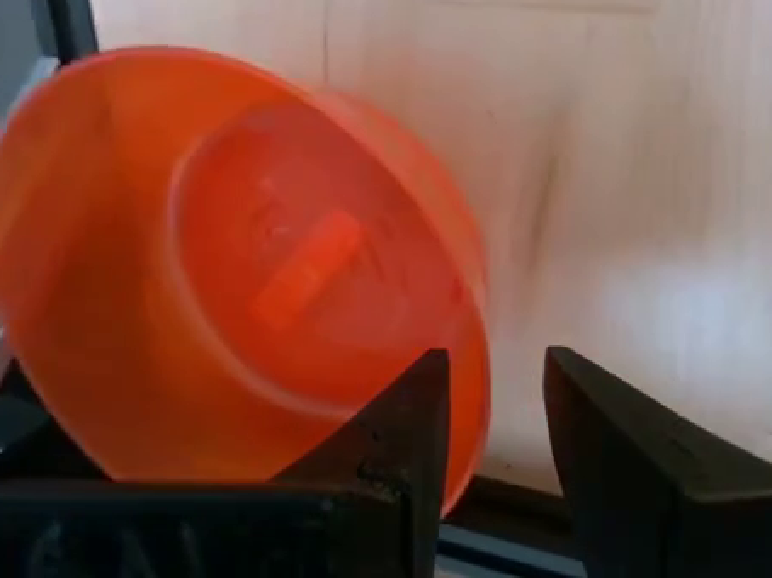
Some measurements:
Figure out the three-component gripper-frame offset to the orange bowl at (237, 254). Left by 6.8 centimeters, up by 0.8 centimeters, forward by 5.0 centimeters
